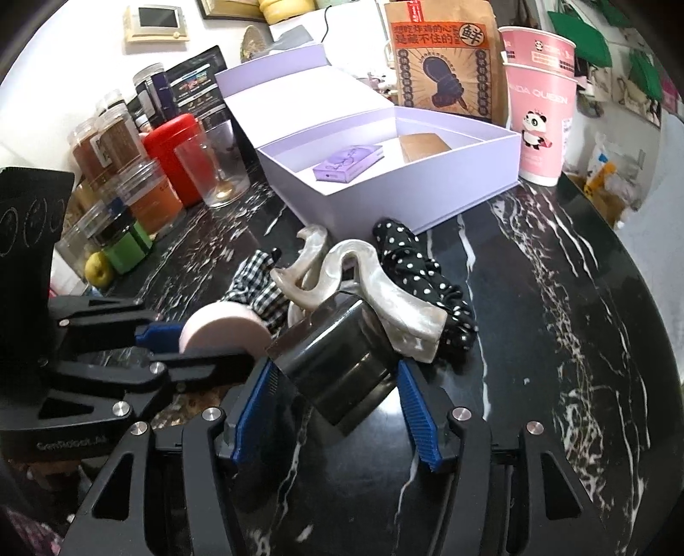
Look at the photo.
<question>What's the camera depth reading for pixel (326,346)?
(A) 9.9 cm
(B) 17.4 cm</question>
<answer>(A) 9.9 cm</answer>
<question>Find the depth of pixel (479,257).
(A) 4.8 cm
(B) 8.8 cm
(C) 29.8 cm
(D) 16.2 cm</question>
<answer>(D) 16.2 cm</answer>
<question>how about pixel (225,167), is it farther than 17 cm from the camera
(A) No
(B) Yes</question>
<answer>(B) Yes</answer>
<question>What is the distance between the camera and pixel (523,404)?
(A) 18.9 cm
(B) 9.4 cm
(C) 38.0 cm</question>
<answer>(B) 9.4 cm</answer>
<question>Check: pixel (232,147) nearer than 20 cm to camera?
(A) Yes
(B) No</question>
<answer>(B) No</answer>
